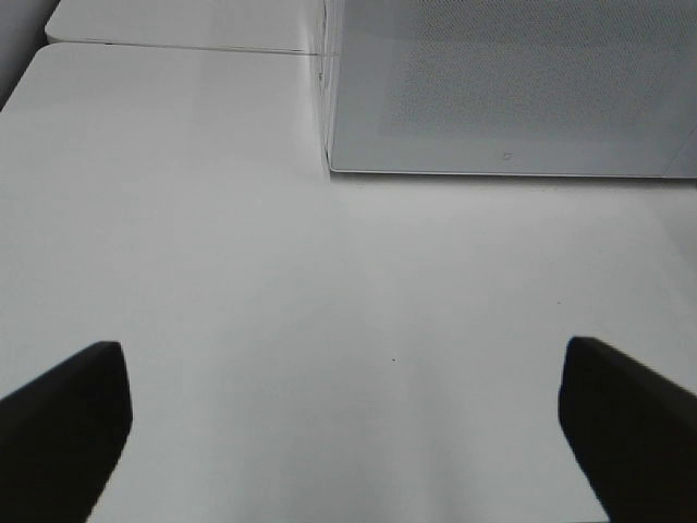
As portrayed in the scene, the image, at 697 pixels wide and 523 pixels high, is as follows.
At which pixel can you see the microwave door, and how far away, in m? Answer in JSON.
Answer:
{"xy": [513, 87], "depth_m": 0.472}

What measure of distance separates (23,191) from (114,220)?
0.097m

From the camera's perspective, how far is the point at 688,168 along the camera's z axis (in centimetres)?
55.6

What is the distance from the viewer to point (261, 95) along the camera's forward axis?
2.061 feet

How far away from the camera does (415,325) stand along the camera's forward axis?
43.8cm

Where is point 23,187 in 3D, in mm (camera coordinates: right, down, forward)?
(-302, -47, 508)

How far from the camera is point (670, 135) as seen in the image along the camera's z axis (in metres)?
0.523

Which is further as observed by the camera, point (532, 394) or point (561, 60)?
point (561, 60)

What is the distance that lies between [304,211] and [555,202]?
25.3 centimetres

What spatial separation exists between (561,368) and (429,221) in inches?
6.82

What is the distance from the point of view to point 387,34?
0.427 meters

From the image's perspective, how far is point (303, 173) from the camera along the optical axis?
546mm

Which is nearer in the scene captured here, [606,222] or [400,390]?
[400,390]

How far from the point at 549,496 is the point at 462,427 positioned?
0.068 metres

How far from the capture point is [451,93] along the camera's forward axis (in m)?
0.469

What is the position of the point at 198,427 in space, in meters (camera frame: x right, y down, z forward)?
(-0.102, 0.131, 0.372)

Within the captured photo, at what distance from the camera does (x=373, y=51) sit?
1.419 ft

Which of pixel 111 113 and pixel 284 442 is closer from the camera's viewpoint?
pixel 284 442
